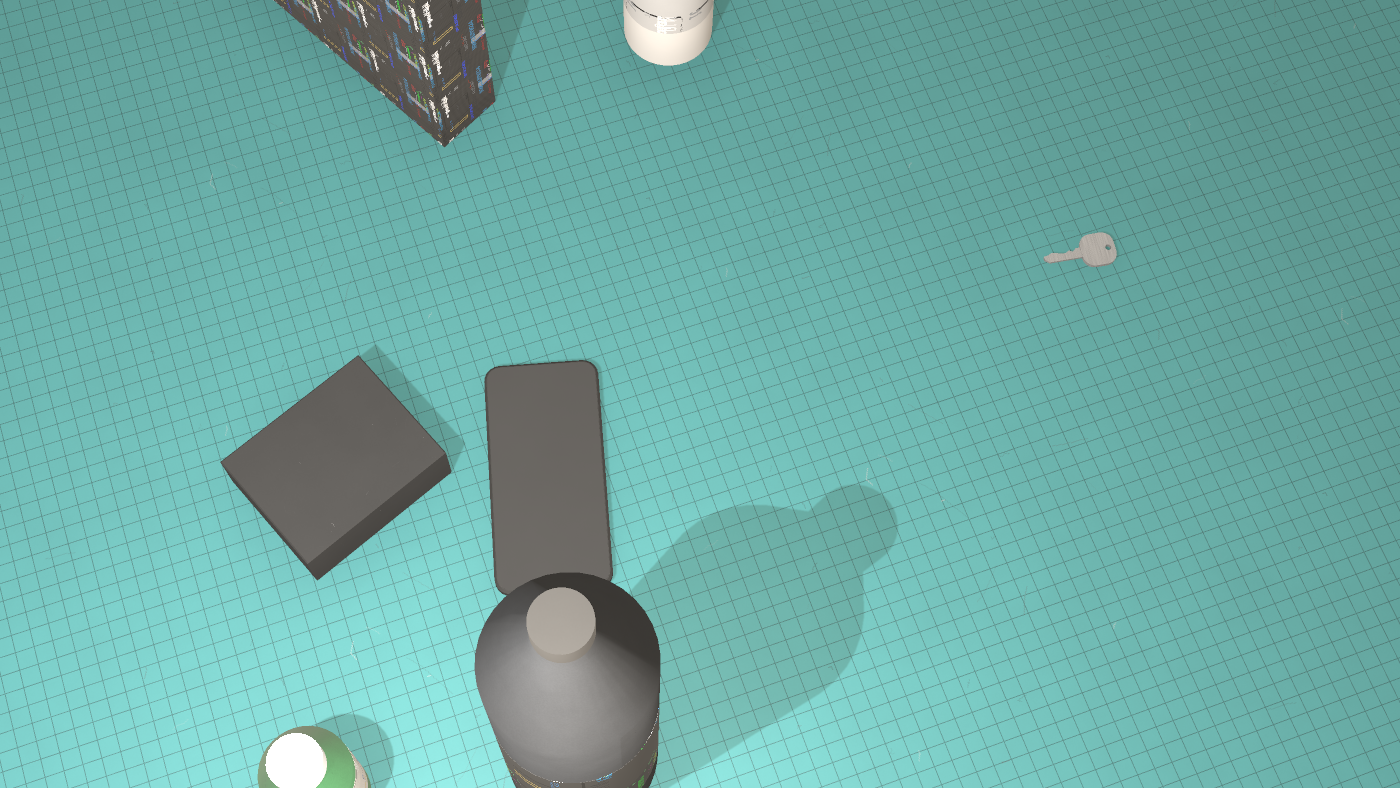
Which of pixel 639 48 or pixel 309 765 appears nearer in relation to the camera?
pixel 309 765

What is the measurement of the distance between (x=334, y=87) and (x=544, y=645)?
0.575 meters

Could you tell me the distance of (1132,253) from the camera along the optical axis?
4.076ft

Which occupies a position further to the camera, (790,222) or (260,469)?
(790,222)

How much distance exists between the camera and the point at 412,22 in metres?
1.122

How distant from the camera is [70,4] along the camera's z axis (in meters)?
1.289

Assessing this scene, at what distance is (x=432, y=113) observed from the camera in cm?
122.1

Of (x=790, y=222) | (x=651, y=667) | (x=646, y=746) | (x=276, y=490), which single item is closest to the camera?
(x=651, y=667)

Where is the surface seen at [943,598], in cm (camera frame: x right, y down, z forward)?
(14.8, 12.4, 115.6)

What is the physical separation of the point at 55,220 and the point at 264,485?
25.1 cm

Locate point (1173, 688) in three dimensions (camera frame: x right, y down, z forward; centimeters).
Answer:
(28.4, 17.6, 113.9)

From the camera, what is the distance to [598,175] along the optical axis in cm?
125.3

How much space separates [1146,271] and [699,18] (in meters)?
0.335

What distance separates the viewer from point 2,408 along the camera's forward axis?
3.883 feet

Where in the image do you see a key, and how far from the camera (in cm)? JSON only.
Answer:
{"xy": [1089, 251], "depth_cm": 123.9}

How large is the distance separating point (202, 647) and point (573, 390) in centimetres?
27.2

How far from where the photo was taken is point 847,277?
123.1 centimetres

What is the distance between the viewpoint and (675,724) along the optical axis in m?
1.124

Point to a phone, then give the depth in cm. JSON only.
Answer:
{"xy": [546, 472], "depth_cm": 116.9}
